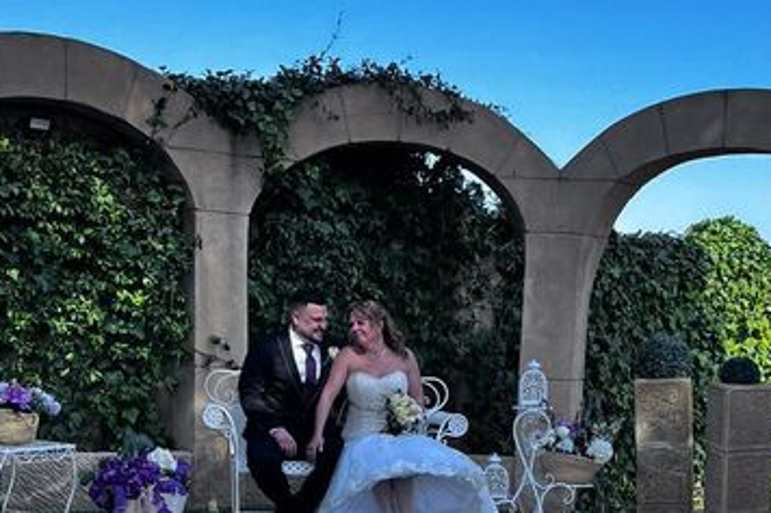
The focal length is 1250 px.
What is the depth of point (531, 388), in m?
8.250
